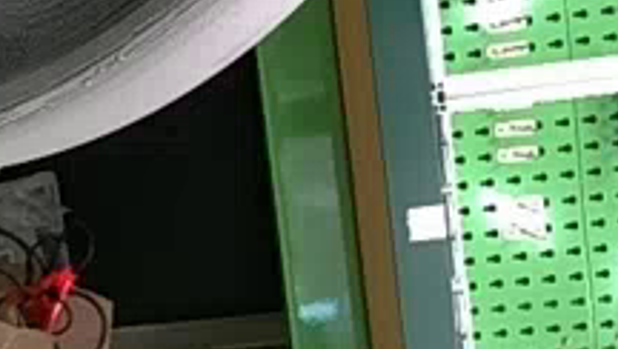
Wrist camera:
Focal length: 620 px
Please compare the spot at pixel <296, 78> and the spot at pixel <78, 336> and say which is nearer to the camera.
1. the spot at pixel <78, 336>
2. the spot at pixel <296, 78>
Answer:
2
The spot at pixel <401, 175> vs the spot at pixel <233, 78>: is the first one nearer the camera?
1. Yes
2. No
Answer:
1
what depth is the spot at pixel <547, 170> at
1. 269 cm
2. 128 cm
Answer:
2
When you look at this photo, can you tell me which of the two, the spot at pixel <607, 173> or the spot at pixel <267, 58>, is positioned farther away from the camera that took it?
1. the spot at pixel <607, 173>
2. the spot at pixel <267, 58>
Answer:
1
